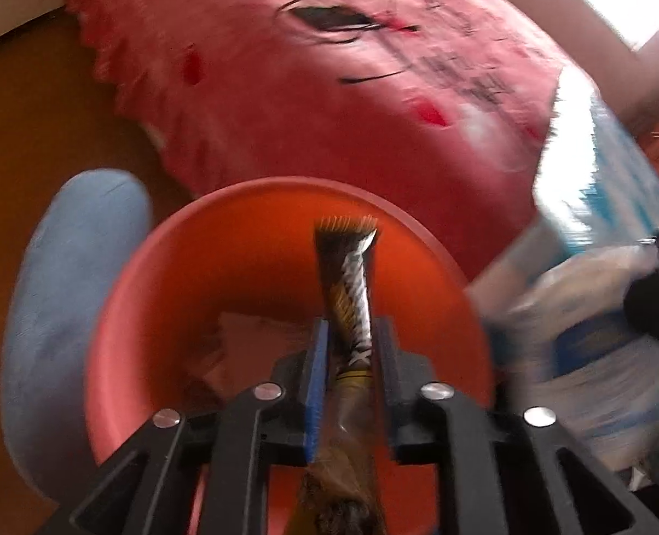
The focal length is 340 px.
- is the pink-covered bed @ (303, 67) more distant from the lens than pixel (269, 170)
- No
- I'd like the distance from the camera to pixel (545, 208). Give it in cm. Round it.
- Approx. 15cm
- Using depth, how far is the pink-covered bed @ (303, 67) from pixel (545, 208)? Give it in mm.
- Approx. 269mm
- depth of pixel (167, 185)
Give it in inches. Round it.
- Approx. 28in
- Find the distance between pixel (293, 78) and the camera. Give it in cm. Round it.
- Approx. 30cm
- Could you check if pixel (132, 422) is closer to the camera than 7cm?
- No
